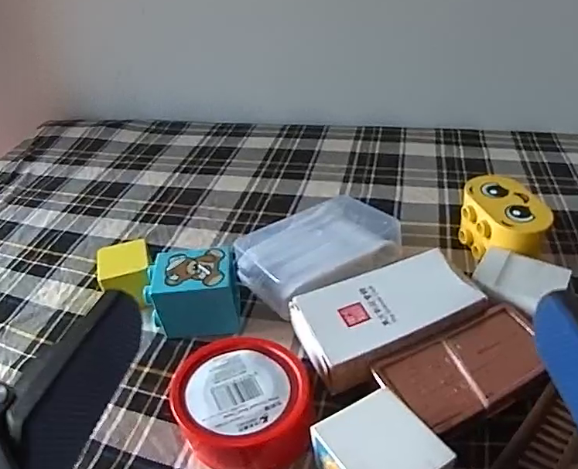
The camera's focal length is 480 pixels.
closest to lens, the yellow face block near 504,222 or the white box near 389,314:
The white box
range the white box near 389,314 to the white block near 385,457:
70 mm
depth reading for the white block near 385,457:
137 mm
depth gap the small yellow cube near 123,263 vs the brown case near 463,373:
67 mm
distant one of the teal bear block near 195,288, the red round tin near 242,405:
The teal bear block
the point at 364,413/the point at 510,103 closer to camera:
The point at 364,413
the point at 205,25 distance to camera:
404 mm
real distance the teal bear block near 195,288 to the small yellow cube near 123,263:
54 mm
